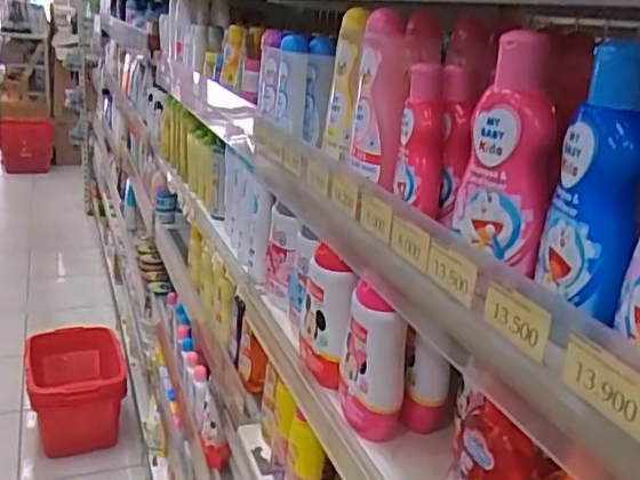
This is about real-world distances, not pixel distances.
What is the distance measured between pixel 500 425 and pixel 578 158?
7.95 inches

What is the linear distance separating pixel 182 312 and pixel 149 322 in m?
0.648

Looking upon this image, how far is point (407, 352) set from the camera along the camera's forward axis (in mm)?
588

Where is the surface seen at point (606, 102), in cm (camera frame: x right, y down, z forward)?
(14.3, -6.9, 31.8)

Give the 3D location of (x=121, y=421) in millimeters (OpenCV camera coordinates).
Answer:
(-638, 583, 2057)

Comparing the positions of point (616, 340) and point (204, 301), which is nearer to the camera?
point (616, 340)

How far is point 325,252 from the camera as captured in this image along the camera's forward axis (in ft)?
2.146

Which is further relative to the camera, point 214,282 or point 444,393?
point 214,282

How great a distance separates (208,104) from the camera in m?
1.108

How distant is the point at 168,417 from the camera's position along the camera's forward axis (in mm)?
1567

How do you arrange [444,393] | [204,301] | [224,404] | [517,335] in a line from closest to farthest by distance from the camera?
[517,335] < [444,393] < [224,404] < [204,301]

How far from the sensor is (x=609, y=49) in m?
0.309

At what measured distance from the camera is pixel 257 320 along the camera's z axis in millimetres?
846

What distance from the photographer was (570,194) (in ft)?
1.106

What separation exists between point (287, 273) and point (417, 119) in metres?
0.366

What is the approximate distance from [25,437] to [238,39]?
1.644m

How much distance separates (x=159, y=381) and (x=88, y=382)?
49.1 centimetres

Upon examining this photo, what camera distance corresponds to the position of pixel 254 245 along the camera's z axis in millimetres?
901

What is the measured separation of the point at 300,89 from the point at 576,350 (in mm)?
529

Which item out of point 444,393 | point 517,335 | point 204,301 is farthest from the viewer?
point 204,301

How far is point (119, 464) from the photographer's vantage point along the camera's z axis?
2004 mm

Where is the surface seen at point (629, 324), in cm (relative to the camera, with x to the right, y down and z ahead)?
(14.5, 3.9, 30.0)

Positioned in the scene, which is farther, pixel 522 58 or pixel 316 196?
pixel 316 196
